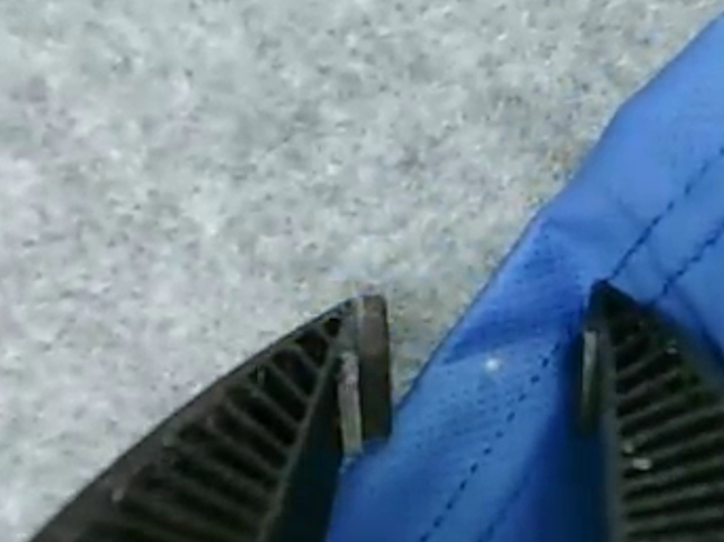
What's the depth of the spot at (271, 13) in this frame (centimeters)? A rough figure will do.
Close to 12 cm.
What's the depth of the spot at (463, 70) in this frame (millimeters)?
Somewhere near 117 mm.
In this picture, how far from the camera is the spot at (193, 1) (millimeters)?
Its depth is about 116 mm.
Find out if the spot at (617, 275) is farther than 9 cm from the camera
yes
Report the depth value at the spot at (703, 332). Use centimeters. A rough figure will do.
Approximately 11 cm.
